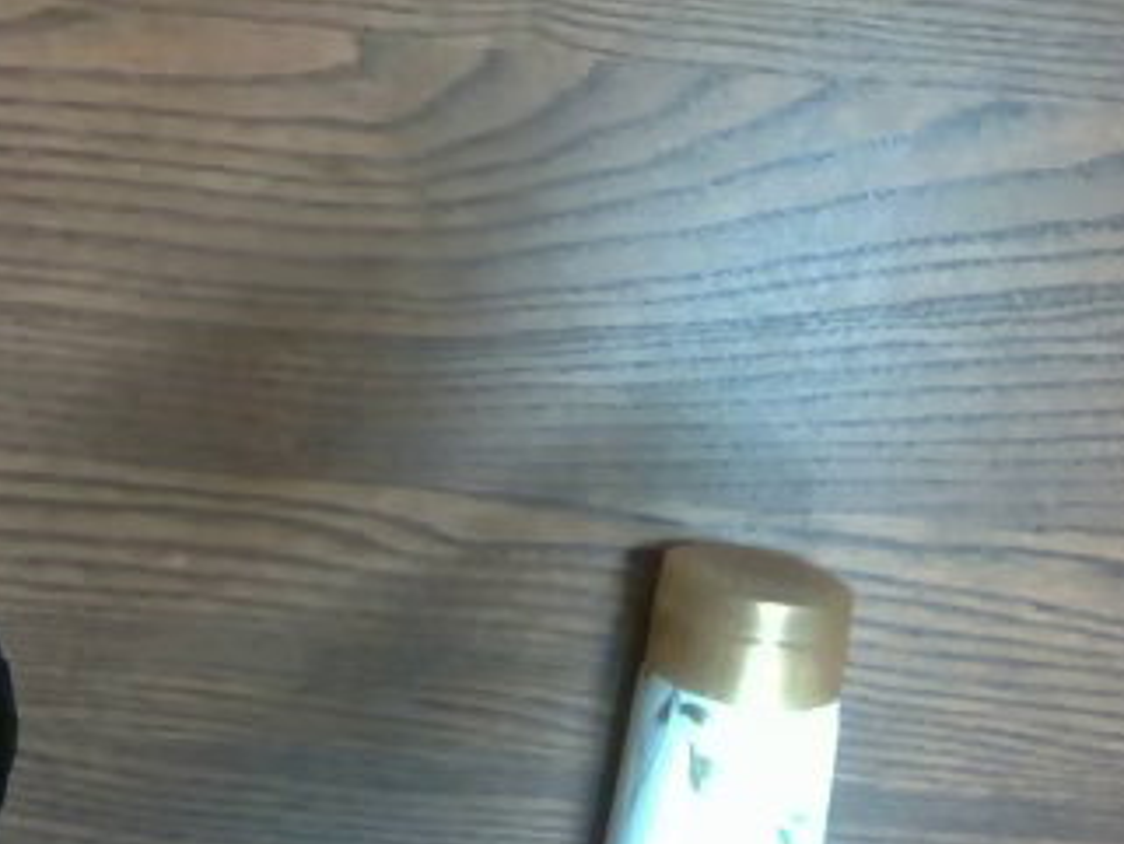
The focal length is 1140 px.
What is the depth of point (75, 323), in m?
0.304
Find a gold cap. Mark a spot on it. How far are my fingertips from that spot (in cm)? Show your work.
Where the fingertips would meet: at (582, 690), depth ≈ 9.5 cm
Gold cap: at (747, 611), depth ≈ 26.0 cm
Ahead = object depth - fingertip depth = 26.0 - 9.5 = 16.5 cm
Right of the fingertips ≈ 3.6 cm
Down from the fingertips ≈ 4.0 cm
Total distance = √(ahead² + right² + down²) = √(16.5² + 3.6² + 4.0²) = 17.4 cm
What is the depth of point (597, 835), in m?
0.300
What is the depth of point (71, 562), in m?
0.300
